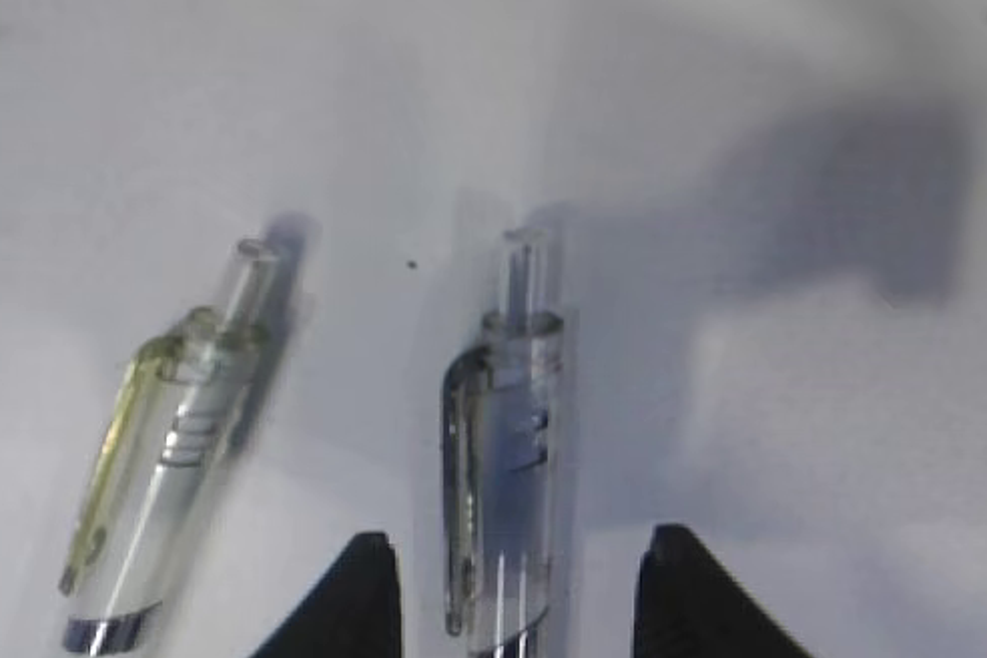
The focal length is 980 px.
[request] How far left or right of the fingertips is the yellow-green pen @ <163, 490>?
[reply] Left by 0.046 m
[request] how far ahead of the gripper tips is the grey pen @ <510, 448> along its axis
[reply] About 0.012 m
[request] I need the approach-axis distance from the fingertips to the yellow-green pen @ <163, 490>.
[reply] About 0.013 m
